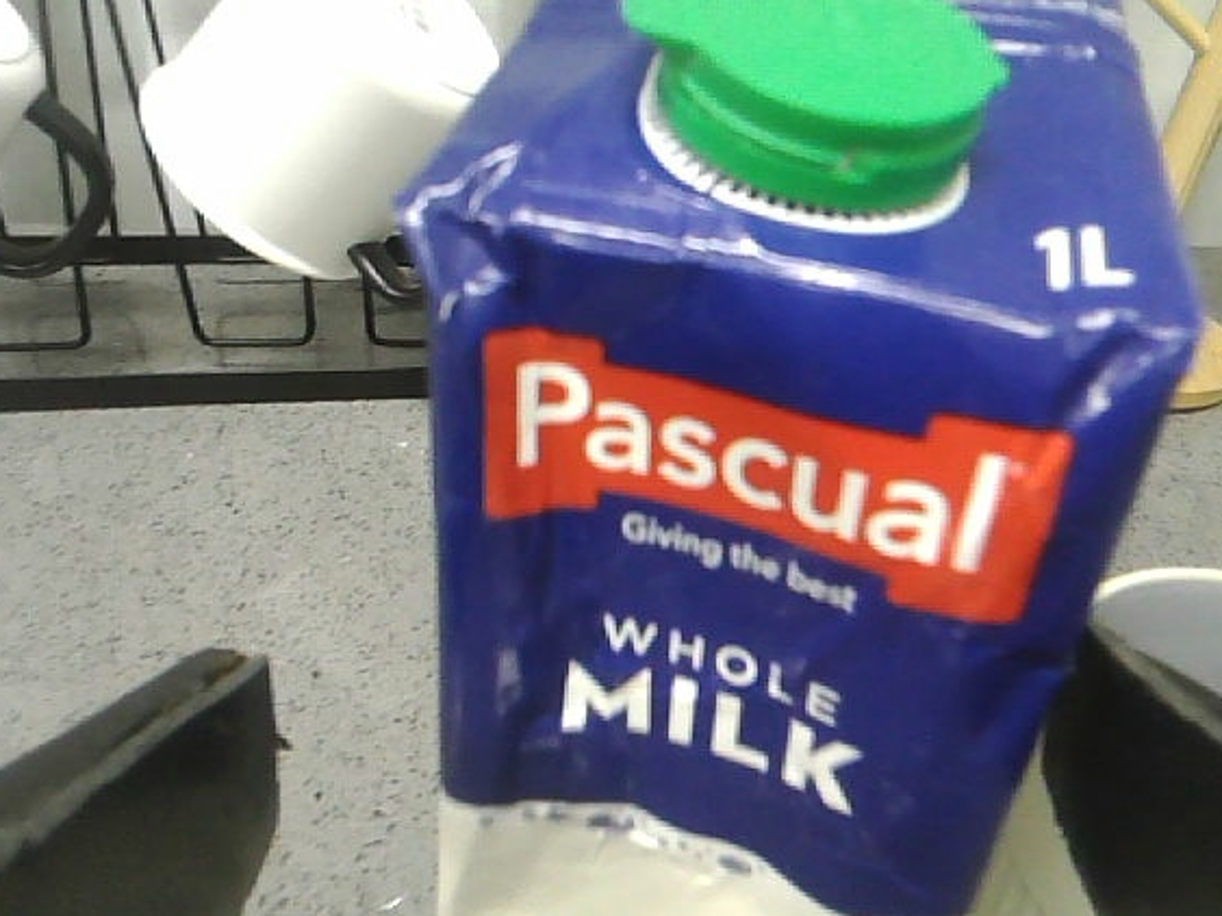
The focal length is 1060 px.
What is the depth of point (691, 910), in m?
0.103
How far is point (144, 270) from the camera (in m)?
0.470
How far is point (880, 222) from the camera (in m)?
0.075
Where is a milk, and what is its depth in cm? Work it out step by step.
Location: (795, 543)
Edge pixels: (437, 518), (1123, 518)
Size in pixels = 1123 - 437 = 686 px
Actual size ≈ 5.2 cm
Depth = focal length · actual size / size in pixels = 1060 · 5.2 / 686 = 8.0 cm
